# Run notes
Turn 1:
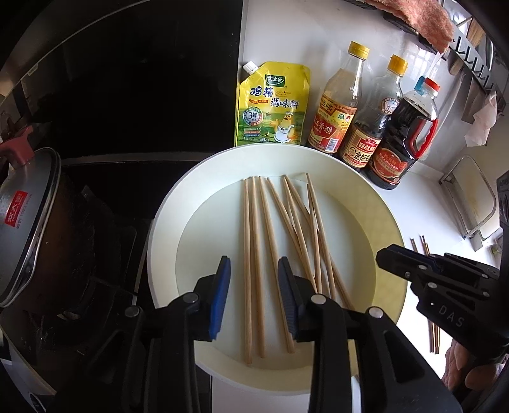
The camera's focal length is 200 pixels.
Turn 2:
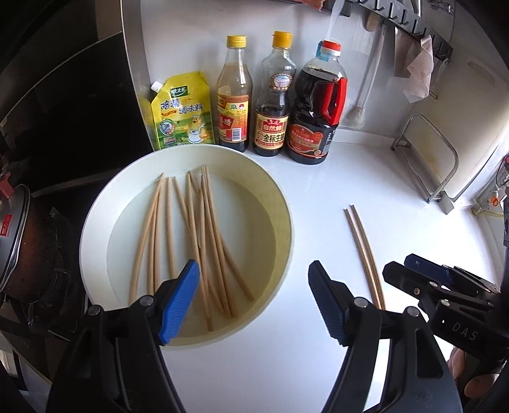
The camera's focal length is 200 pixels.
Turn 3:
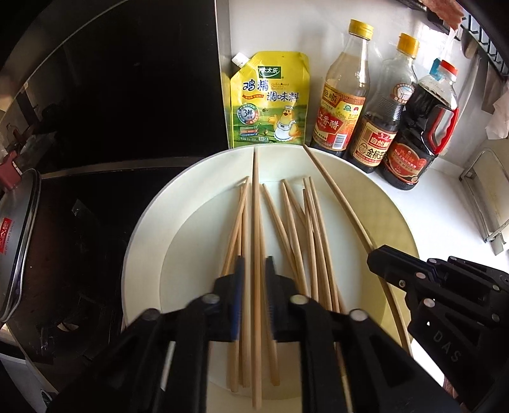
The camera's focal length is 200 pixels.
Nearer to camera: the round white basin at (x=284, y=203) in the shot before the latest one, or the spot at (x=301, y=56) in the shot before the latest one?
The round white basin at (x=284, y=203) in the shot before the latest one
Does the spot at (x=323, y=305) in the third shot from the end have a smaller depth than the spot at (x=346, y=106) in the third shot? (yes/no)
Yes
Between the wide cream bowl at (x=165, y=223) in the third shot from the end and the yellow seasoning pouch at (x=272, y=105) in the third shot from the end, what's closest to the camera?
The wide cream bowl
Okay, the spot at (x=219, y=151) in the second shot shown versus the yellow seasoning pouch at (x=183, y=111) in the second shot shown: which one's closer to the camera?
The spot at (x=219, y=151) in the second shot shown
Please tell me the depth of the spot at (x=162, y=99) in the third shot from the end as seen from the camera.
~24cm
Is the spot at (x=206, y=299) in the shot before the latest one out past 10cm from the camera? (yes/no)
Yes
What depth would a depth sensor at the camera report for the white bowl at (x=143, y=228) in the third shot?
~17cm
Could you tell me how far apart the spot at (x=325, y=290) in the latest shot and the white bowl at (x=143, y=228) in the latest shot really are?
~19cm
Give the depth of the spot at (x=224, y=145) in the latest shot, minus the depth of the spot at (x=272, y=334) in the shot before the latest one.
7cm
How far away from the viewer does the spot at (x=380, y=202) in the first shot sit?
~22cm
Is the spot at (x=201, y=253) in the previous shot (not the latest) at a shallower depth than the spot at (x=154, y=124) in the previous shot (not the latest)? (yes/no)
Yes
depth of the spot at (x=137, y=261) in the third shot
~16cm
